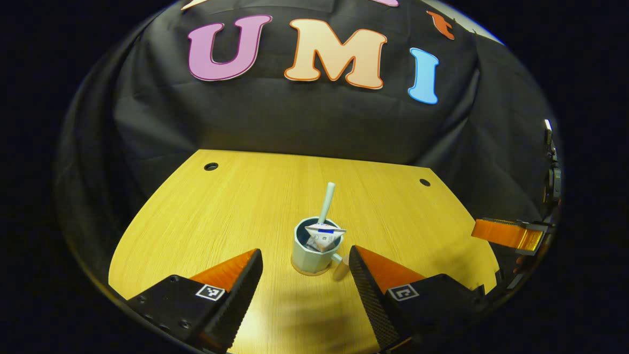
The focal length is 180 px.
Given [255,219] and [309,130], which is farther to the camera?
[309,130]

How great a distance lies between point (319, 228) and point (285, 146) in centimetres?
48.9

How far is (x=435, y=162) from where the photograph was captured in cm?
70.0

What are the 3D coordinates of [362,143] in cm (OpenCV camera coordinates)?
(18.7, -14.9, 64.4)

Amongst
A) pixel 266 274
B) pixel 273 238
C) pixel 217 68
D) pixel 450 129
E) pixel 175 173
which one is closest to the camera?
pixel 266 274

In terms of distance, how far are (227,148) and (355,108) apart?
509 millimetres

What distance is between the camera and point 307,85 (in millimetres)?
487

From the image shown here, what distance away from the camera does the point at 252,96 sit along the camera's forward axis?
489 millimetres

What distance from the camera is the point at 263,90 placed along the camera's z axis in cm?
48.0

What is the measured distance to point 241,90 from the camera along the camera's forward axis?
1.535 ft

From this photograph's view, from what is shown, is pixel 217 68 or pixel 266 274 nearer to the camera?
pixel 266 274

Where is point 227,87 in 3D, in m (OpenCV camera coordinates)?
(-0.287, -0.342, 0.452)

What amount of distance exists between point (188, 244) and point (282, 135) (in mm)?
492

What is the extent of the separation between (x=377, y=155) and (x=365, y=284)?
0.661m

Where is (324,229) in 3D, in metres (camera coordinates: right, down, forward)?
(0.013, 0.071, 0.196)

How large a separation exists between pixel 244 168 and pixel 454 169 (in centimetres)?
99.8

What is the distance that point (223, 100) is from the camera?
478mm

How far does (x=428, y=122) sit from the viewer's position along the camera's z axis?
583 millimetres

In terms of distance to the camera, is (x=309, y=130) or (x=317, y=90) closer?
(x=317, y=90)

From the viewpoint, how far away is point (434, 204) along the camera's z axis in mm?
505

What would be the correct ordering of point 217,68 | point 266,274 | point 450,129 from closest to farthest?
point 266,274 → point 217,68 → point 450,129

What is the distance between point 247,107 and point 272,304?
619mm

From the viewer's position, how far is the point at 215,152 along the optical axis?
0.614 metres
